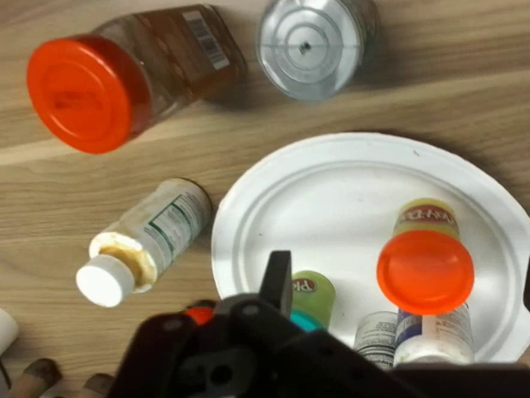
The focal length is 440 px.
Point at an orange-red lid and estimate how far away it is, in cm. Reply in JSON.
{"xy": [88, 85], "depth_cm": 16.3}
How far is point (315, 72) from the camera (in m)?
0.184
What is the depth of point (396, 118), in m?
0.251
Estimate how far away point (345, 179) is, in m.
0.271
